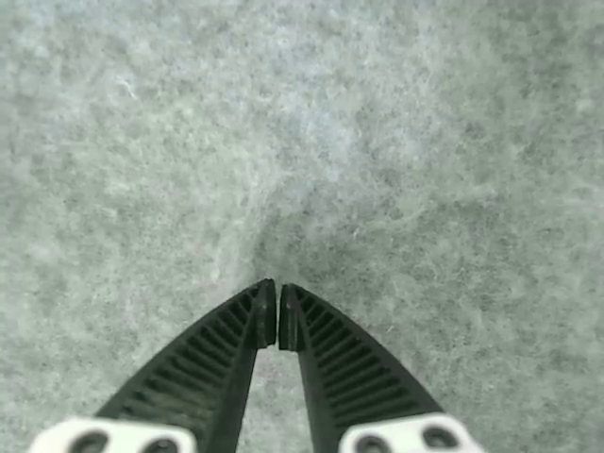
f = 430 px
> distance camera the spot at x=502, y=143
13.0 centimeters.
> Straight-line distance, the spot at x=271, y=60 to the spot at x=502, y=143?
7.4 centimeters.
> Between the spot at x=205, y=204 and the spot at x=466, y=16, how far is it?
9.6 centimeters.
